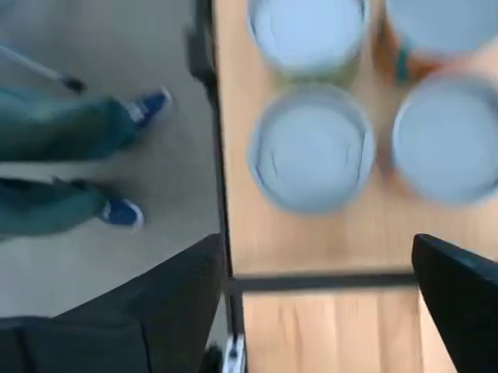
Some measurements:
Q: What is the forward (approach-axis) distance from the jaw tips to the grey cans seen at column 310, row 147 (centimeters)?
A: 7.6 cm
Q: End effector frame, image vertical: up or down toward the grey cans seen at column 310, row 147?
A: Up
